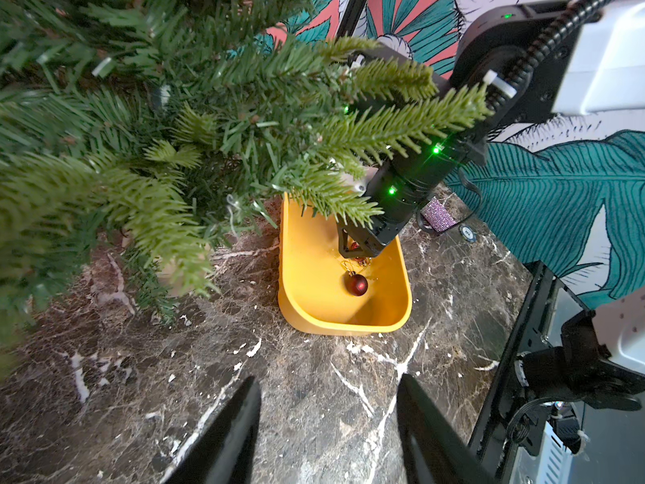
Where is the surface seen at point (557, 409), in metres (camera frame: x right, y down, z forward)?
(0.364, 0.242, 0.417)

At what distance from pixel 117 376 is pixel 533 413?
516mm

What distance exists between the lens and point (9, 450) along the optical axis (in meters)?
0.203

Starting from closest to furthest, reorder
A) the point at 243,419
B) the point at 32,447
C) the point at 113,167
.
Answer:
the point at 243,419, the point at 113,167, the point at 32,447

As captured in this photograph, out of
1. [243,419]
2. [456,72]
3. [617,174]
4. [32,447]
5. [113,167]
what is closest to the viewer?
[243,419]

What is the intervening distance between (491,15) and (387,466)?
37.9 cm

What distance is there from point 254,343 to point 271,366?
1.17 inches

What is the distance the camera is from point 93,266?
279 mm

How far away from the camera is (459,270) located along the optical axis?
1.630ft

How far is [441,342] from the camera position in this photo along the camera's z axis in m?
0.400

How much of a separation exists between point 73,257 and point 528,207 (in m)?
0.745

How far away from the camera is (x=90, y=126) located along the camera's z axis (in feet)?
0.402

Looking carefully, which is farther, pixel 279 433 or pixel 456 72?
pixel 279 433

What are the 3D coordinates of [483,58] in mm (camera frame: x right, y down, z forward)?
(98, -105, 161)

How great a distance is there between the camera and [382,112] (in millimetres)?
127

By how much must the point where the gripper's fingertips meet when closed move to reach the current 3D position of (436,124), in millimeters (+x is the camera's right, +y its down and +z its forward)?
(49, -97, 22)

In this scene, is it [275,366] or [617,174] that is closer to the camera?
[275,366]

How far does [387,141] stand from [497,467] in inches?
16.45

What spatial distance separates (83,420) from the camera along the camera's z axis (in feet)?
0.738

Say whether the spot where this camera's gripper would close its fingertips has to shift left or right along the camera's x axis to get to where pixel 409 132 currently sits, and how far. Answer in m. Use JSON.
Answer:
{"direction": "right", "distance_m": 0.038}

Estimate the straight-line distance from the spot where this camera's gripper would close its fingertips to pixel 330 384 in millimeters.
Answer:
238

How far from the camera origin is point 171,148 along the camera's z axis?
0.128m

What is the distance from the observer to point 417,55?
0.636 meters

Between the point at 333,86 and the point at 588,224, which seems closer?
the point at 333,86

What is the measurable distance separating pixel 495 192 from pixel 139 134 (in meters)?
0.705

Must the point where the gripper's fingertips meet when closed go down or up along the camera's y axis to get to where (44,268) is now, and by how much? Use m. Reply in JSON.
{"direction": "up", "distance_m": 0.040}

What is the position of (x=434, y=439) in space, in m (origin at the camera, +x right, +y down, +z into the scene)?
(0.028, 0.046, 0.068)
